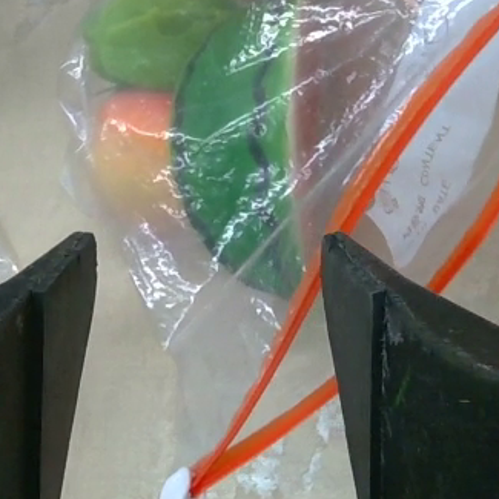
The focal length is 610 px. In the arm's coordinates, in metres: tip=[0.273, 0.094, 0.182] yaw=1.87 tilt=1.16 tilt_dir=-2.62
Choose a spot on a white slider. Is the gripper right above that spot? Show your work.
White slider: pixel (177, 496)
Where the gripper would land: (369, 278)
Offset right in the picture ≈ -0.043 m
Offset up in the picture ≈ -0.077 m
Picture right, in the arm's axes = (cos(yaw), sin(yaw)) = (cos(1.87), sin(1.87)) = (-0.295, 0.956)
Picture up, in the arm's axes = (-sin(yaw), cos(yaw)) = (-0.956, -0.295)
Move = offset right × picture right + offset up × picture up = -0.043 × (-0.295, 0.956) + (-0.077) × (-0.956, -0.295) = (0.086, -0.018) m
Target = tip + move = (0.273, 0.094) + (0.086, -0.018) = (0.359, 0.076) m
Length of the move = √(0.086² + (-0.018)²) = 0.088 m
Lined up (within 0.02 m)? 0.088 ≥ 0.02, so no
